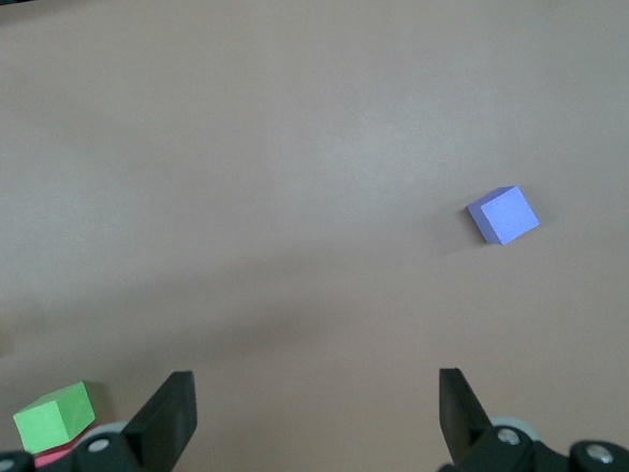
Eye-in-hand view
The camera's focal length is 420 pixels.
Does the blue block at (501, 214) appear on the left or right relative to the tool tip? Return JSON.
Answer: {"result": "right"}
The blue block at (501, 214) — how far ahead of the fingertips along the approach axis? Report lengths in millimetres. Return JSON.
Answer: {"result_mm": 388}
